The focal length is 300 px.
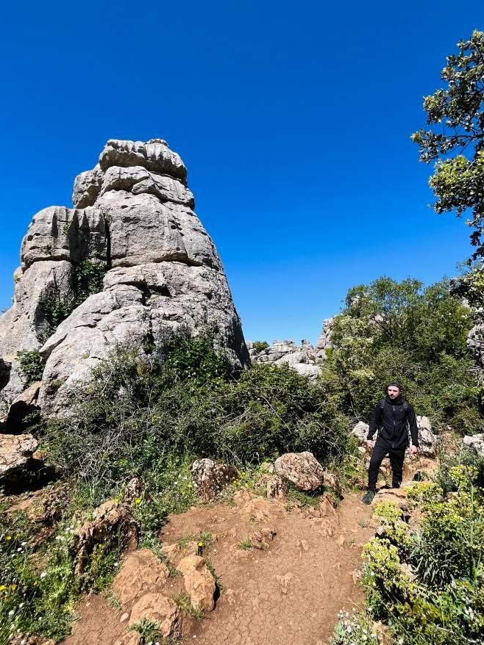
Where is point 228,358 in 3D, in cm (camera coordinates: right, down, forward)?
(-45, 124, 1055)

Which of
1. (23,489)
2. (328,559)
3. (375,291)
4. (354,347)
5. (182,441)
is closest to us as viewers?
(328,559)

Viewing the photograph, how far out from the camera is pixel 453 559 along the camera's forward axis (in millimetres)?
3169

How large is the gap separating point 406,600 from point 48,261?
42.3 feet

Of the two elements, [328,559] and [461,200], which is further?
[461,200]

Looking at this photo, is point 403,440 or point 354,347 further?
point 354,347

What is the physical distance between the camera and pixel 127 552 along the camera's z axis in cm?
443

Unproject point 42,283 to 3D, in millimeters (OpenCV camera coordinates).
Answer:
(-6874, -1356, 10703)

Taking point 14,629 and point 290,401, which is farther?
point 290,401

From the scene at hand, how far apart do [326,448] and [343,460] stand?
482mm

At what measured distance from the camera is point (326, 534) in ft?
16.0

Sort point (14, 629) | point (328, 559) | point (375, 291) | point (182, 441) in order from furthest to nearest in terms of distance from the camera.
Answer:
1. point (375, 291)
2. point (182, 441)
3. point (328, 559)
4. point (14, 629)

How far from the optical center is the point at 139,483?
5798 millimetres

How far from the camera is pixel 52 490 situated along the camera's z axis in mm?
5573

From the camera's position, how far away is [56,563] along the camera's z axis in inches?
159

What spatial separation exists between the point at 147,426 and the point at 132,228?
27.8 feet

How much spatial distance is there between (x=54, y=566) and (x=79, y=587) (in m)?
0.48

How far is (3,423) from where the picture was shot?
766 centimetres

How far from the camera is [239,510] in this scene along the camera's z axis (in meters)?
5.51

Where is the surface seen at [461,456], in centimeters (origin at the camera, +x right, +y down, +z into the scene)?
(491, 300, 660)

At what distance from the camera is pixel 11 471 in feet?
17.8

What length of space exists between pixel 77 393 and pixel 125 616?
5.25 meters

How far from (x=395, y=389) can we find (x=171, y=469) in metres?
4.97
